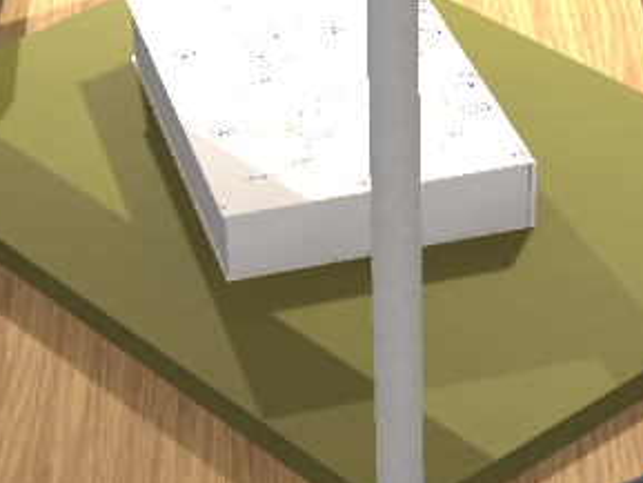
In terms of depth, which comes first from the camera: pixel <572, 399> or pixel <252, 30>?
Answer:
pixel <572, 399>
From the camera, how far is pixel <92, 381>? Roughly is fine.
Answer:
97 centimetres
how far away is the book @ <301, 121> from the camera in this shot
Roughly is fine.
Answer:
104 centimetres
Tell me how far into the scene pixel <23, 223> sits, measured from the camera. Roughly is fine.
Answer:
104 centimetres
